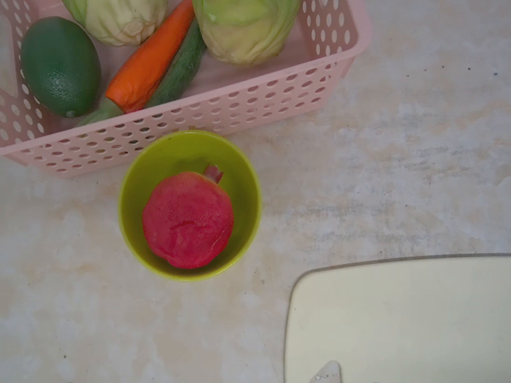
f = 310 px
Query: 8 centimetres: is the lime-green bowl wider than that? Yes or no?
Result: yes
